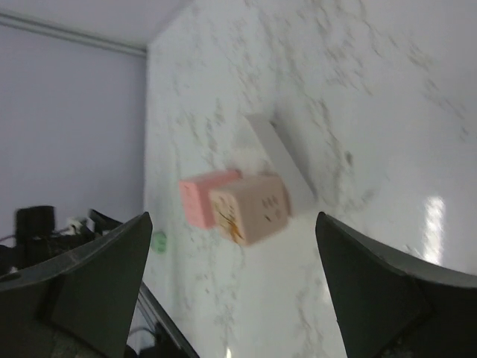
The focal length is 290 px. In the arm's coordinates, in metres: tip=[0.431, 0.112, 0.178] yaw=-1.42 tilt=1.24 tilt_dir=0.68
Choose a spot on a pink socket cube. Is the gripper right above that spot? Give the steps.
Pink socket cube: at (194, 188)
Where the gripper would land: (398, 213)
Gap right in the picture ≈ -0.179 m
Gap up in the picture ≈ 0.028 m
Picture right, in the arm's axes = (cos(yaw), sin(yaw)) = (cos(-1.42), sin(-1.42)) = (0.150, -0.989)
Picture up, in the arm's axes = (-sin(yaw), cos(yaw)) = (0.989, 0.150)
Move = gap right × picture right + gap up × picture up = -0.179 × (0.150, -0.989) + 0.028 × (0.989, 0.150) = (0.001, 0.181) m
New position = tip + move = (0.431, 0.112) + (0.001, 0.181) = (0.432, 0.293) m
Length of the move = √(0.001² + 0.181²) = 0.181 m
Lined up (within 0.02 m)? 0.181 ≥ 0.02, so no
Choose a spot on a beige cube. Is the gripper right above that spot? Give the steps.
Beige cube: at (249, 206)
Where the gripper would land: (398, 213)
Gap right in the picture ≈ -0.095 m
Gap up in the picture ≈ 0.006 m
Picture right, in the arm's axes = (cos(yaw), sin(yaw)) = (cos(-1.42), sin(-1.42)) = (0.150, -0.989)
Picture up, in the arm's axes = (-sin(yaw), cos(yaw)) = (0.989, 0.150)
Move = gap right × picture right + gap up × picture up = -0.095 × (0.150, -0.989) + 0.006 × (0.989, 0.150) = (-0.008, 0.095) m
New position = tip + move = (0.431, 0.112) + (-0.008, 0.095) = (0.423, 0.207) m
Length of the move = √((-0.008)² + 0.095²) = 0.095 m
Lined up (within 0.02 m)? 0.095 ≥ 0.02, so no
